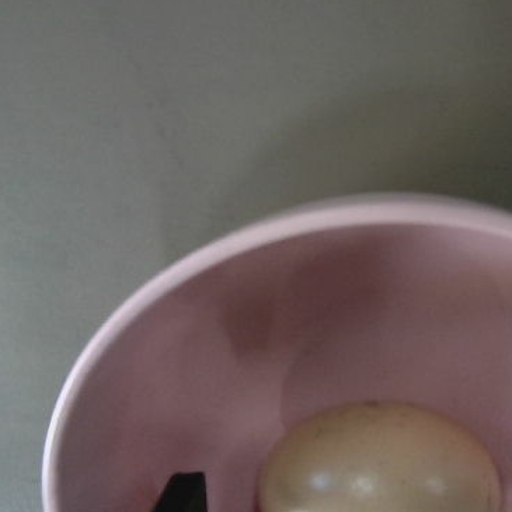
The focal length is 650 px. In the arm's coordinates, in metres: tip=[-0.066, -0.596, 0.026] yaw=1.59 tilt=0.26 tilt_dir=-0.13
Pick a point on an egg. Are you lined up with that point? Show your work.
Egg: pixel (380, 486)
Spot straight below the gripper: (400, 486)
Gap right in the picture ≈ -0.005 m
Gap up in the picture ≈ 0.007 m
Picture right, in the arm's axes = (cos(yaw), sin(yaw)) = (cos(1.59), sin(1.59)) = (-0.019, 1.000)
Picture up, in the arm's axes = (-sin(yaw), cos(yaw)) = (-1.000, -0.019)
Move = gap right × picture right + gap up × picture up = -0.005 × (-0.019, 1.000) + 0.007 × (-1.000, -0.019) = (-0.007, -0.005) m
Target = tip + move = (-0.066, -0.596) + (-0.007, -0.005) = (-0.073, -0.601) m
Length of the move = √((-0.007)² + (-0.005)²) = 0.009 m
Lined up (within 0.02 m)? 0.009 < 0.02, so yes
